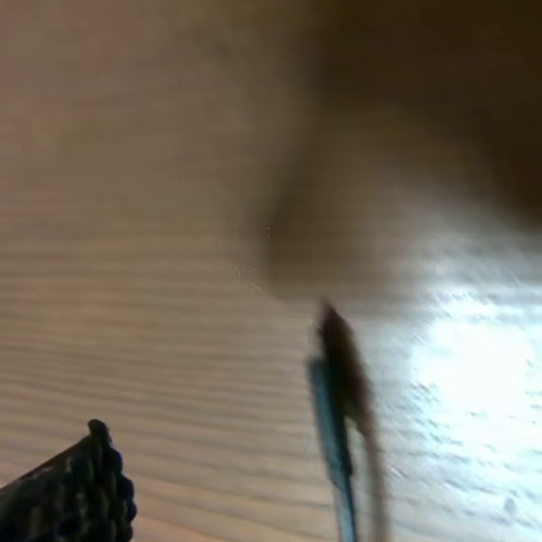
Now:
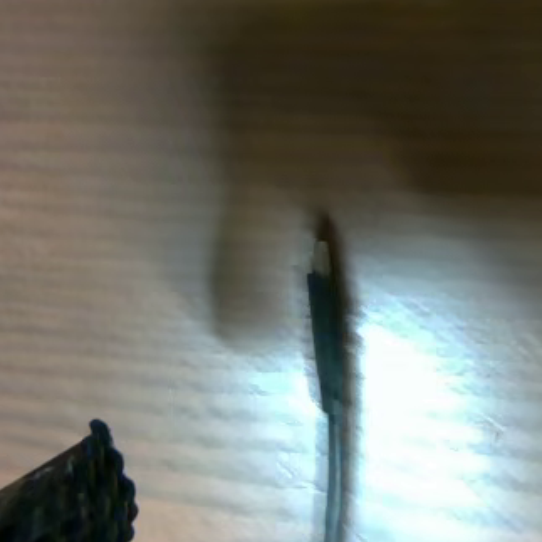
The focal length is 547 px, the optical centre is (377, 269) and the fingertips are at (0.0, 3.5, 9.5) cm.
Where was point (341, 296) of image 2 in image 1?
[351, 378]
